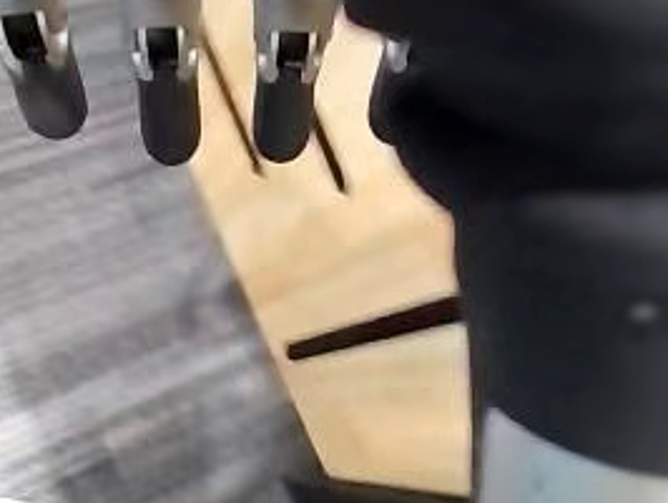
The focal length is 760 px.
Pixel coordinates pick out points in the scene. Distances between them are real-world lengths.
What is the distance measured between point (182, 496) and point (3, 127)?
0.31 metres

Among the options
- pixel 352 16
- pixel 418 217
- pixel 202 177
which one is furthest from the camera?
pixel 202 177

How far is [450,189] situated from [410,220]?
31.8 cm

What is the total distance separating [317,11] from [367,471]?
40.5 cm

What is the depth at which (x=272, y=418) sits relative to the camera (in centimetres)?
57.9

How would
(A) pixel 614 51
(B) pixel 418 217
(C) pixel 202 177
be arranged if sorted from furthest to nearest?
(C) pixel 202 177, (B) pixel 418 217, (A) pixel 614 51

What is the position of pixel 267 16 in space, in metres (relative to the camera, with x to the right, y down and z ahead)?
(-0.014, -0.048, 0.163)

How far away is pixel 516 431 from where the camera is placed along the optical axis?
6.9cm

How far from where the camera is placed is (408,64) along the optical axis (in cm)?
6.8

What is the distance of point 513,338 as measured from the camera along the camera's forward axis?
6.4cm

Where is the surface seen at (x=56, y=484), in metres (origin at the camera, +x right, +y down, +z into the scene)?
(-0.195, 0.163, 0.504)

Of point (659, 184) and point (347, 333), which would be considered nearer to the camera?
point (659, 184)

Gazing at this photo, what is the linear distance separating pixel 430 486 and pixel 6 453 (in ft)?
0.95

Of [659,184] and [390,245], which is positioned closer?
[659,184]

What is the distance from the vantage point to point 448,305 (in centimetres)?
37.1

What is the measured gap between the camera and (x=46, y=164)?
573 mm

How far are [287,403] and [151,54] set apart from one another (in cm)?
44.3

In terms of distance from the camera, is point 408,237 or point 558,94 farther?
point 408,237

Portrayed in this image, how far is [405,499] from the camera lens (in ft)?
1.49

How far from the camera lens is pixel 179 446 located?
54.4 cm

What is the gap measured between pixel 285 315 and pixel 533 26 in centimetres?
50.8

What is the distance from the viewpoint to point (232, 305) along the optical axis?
1.956 ft

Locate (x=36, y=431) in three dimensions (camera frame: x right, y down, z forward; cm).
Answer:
(-21.1, 12.7, 51.0)
